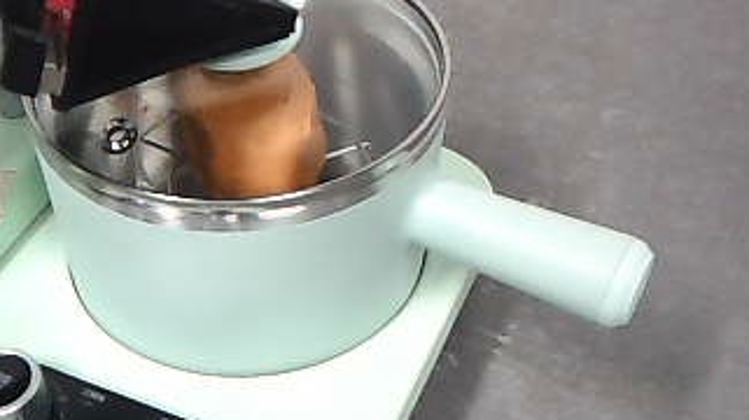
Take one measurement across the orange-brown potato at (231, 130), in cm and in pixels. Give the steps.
Real size: about 5.2 cm
Endpoints: (183, 140), (321, 114)
Size in pixels = sqrt((321 - 183)^2 + (140 - 114)^2) = 140 px
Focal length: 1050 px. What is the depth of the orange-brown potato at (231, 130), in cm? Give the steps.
Distance from the camera = focal length * real size / size in pixels = 1050 * 5.2 / 140 = 39.0 cm
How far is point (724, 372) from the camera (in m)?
0.464
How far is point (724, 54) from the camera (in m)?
0.611
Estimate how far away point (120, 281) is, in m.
0.387
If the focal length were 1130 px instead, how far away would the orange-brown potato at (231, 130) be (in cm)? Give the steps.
Distance from the camera = focal length * real size / size in pixels = 1130 * 5.2 / 140 = 42.0 cm
